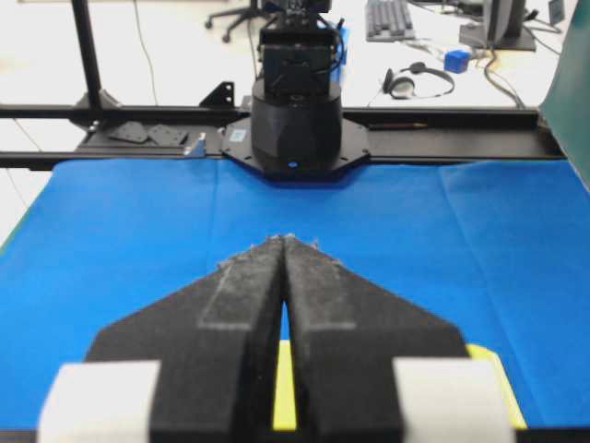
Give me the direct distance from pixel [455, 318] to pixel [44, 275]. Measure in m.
Approximately 0.597 m
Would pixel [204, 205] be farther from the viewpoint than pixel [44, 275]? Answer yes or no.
Yes
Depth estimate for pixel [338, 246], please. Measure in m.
Approximately 0.671 m
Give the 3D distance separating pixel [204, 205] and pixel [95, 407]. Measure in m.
Approximately 0.674 m
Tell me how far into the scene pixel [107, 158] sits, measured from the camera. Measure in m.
Approximately 0.851 m
